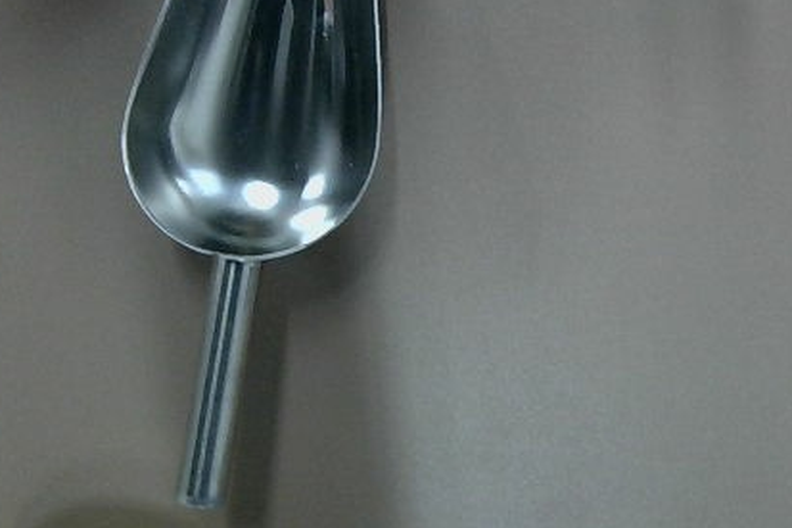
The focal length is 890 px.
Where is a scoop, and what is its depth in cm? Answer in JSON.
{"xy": [257, 93], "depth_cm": 34.8}
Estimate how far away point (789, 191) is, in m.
0.385
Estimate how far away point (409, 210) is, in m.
0.383
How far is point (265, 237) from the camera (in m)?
0.337
